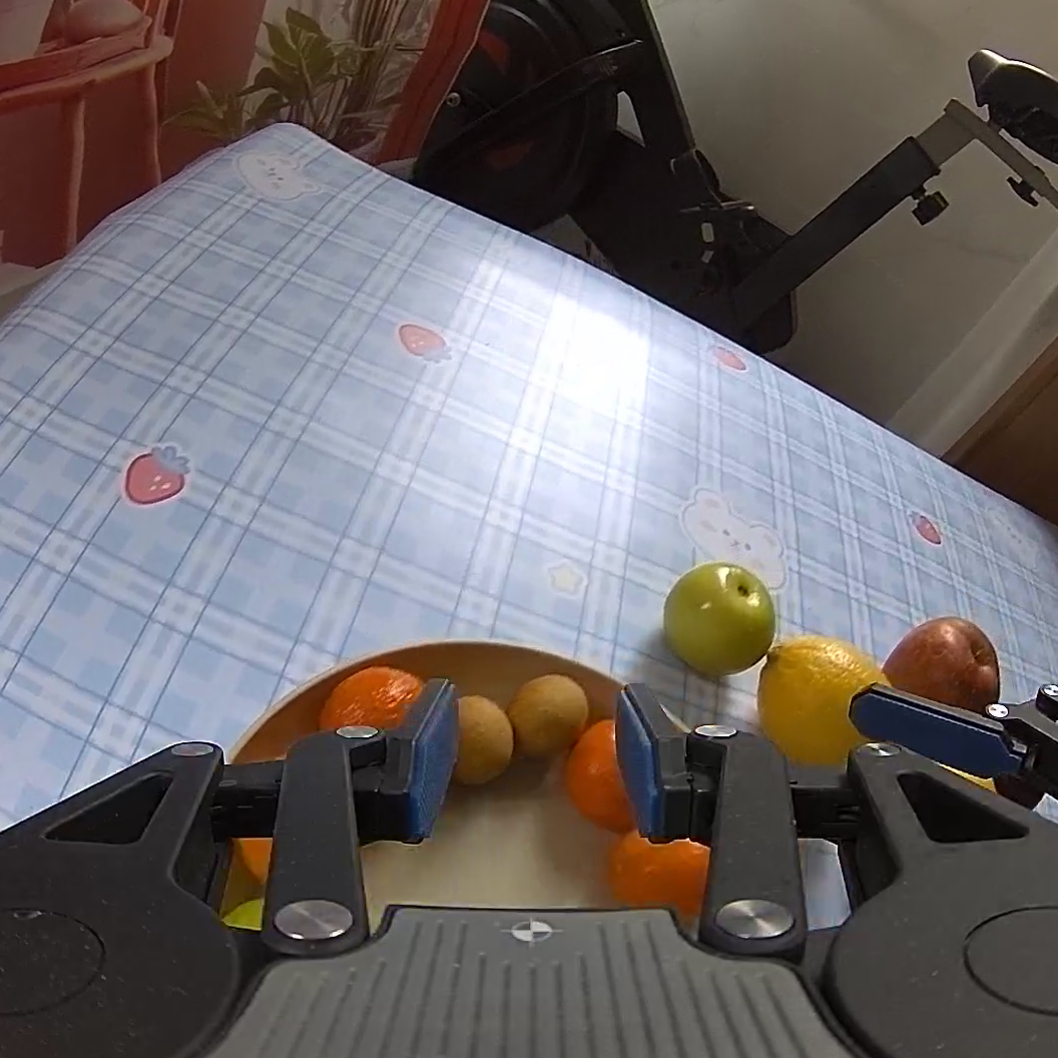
Raising the minimum range of a depth filter until one of the exercise bike seen at (529, 147) or the lemon seen at (813, 676) is dropped, which goes first?
(A) the exercise bike
(B) the lemon
Answer: B
Which is nearer the left edge of the frame, the lemon seen at (813, 676) or the exercise bike seen at (529, 147)?
(A) the lemon
(B) the exercise bike
Answer: B
Does the exercise bike seen at (529, 147) sit sideways between the green apple seen at (718, 609) and the image's right edge?
(A) yes
(B) no
Answer: B
If the red apple seen at (947, 658) were perfectly sharp in this shot, would any blur on the exercise bike seen at (529, 147) come from it being in front of the focus or behind the focus?
(A) behind the focus
(B) in front of the focus
Answer: A
